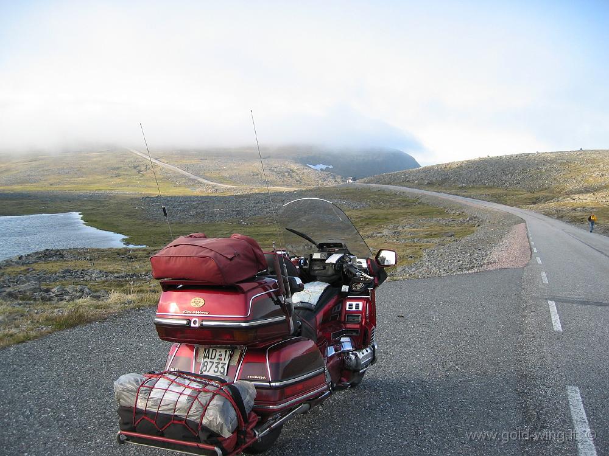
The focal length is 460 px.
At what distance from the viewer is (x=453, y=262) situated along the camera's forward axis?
17.9 m

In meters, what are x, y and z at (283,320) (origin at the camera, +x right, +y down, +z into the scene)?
(-0.17, 0.75, 3.76)

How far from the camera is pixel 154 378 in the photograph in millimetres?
3346

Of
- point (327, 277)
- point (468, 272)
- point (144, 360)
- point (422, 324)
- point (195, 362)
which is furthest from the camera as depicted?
point (468, 272)

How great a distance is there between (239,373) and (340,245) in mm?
2445

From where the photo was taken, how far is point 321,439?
419cm

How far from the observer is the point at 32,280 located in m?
21.2

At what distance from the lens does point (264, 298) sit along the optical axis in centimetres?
364

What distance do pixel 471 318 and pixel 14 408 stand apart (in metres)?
7.19

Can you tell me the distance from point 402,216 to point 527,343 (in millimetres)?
49505

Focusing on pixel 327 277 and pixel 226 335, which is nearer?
pixel 226 335

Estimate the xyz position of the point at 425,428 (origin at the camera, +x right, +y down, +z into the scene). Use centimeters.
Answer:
(113, 189, 432)

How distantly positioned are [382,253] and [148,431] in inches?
130

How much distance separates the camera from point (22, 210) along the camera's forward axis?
258ft

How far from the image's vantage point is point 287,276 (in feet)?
13.0

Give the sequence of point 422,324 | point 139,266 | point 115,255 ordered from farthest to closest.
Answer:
1. point 115,255
2. point 139,266
3. point 422,324

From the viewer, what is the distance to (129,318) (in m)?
8.90

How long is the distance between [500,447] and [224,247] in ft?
9.60

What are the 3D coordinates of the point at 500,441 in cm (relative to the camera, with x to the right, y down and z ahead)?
(174, 189, 408)

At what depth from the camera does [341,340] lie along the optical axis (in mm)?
5047

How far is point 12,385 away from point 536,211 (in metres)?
55.1

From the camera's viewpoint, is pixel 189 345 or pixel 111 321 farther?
pixel 111 321
